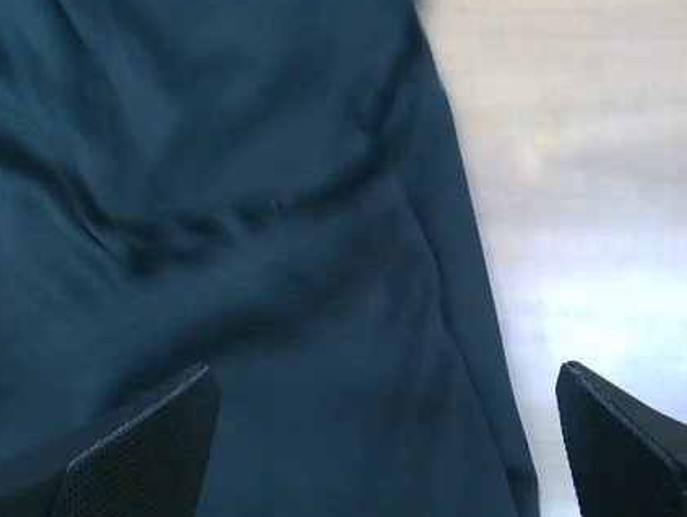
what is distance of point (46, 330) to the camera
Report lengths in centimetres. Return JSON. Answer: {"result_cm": 27.0}
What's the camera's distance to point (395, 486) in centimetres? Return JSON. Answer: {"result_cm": 24.1}
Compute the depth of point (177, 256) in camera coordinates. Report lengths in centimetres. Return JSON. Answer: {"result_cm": 25.6}
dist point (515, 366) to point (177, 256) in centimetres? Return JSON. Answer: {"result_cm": 13.9}
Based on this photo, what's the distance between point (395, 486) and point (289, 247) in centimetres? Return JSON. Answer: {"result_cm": 10.1}
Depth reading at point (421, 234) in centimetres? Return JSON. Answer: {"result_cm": 24.9}
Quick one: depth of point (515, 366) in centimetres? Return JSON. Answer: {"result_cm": 24.5}
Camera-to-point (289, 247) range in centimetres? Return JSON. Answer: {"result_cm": 25.0}
